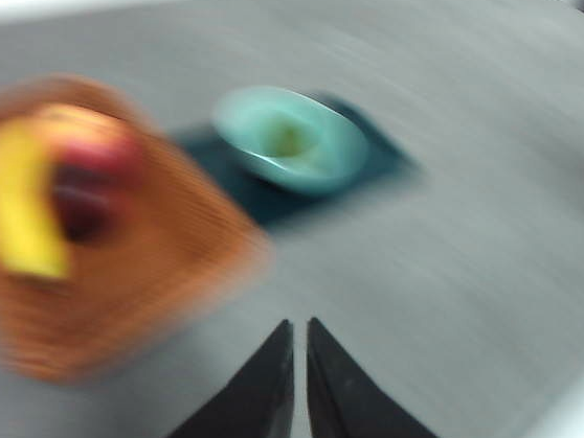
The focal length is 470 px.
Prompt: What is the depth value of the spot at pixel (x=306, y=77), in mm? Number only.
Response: 672

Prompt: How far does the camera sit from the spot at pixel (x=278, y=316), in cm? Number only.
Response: 41.1

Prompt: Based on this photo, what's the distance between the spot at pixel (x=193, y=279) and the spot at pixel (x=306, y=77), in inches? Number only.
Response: 16.3

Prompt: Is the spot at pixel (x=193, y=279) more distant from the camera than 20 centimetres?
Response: yes

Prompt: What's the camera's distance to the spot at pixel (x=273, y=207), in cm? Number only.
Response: 49.2

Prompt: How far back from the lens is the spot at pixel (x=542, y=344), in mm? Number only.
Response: 417

